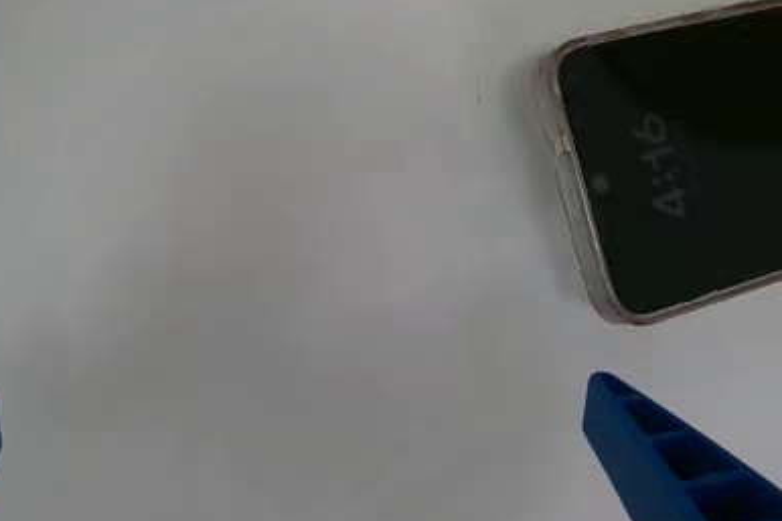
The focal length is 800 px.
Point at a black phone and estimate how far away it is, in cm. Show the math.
Pixel: (671, 165)
Edges: (654, 25), (712, 301)
Size in the image = sqrt((712 - 654)**2 + (301 - 25)**2) = 282 px
Real size ~ 7.8 cm
Distance = focal length * real size / size in the image = 800 * 7.8 / 282 = 22.1 cm
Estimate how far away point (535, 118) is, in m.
0.255
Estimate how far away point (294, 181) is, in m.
0.231
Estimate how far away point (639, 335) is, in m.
0.253
